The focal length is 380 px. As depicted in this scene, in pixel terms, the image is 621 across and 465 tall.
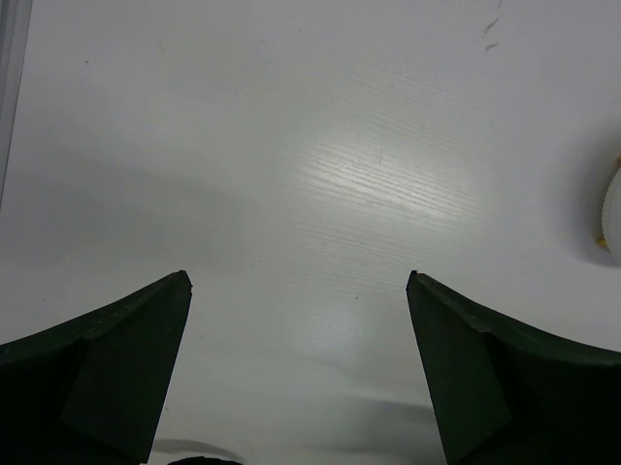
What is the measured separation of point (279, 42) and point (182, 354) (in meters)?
0.279

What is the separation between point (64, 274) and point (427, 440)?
39.8 centimetres

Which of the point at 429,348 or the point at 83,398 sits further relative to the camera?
the point at 429,348

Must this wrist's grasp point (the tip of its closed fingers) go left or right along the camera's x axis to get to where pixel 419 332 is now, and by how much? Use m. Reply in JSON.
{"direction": "right", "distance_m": 0.044}

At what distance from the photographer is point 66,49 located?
0.899ft

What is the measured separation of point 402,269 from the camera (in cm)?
36.7

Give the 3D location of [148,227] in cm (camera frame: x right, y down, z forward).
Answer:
(-13.6, -0.5, 31.1)

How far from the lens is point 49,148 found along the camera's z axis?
28.5 centimetres

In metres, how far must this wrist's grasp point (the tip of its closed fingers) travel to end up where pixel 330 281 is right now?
0.208

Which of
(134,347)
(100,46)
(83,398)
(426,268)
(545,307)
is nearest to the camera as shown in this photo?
(83,398)

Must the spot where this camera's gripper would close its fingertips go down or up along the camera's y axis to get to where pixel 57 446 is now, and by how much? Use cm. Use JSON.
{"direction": "down", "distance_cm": 2.4}

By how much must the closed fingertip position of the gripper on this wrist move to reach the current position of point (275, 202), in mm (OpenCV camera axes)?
(-27, -44, 179)

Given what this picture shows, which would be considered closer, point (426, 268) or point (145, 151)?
point (145, 151)

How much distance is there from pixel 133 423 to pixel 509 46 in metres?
0.398

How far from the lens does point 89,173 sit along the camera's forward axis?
29.4 centimetres

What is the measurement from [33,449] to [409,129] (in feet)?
1.085

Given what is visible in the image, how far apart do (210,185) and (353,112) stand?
137 mm

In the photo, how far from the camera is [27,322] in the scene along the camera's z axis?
307mm

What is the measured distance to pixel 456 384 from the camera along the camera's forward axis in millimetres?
100

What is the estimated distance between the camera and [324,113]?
0.322 meters

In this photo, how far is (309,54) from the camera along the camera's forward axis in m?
0.309

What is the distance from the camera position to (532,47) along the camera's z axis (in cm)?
34.7

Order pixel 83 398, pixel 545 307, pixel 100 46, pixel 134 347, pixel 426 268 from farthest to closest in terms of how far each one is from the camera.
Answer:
pixel 545 307 > pixel 426 268 > pixel 100 46 > pixel 134 347 > pixel 83 398

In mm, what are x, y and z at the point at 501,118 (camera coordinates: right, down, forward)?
(176, -108, 356)

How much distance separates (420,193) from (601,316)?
10.90 inches

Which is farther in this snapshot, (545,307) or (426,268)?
(545,307)

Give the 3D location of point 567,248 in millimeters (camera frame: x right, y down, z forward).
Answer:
(270, 17, 402)
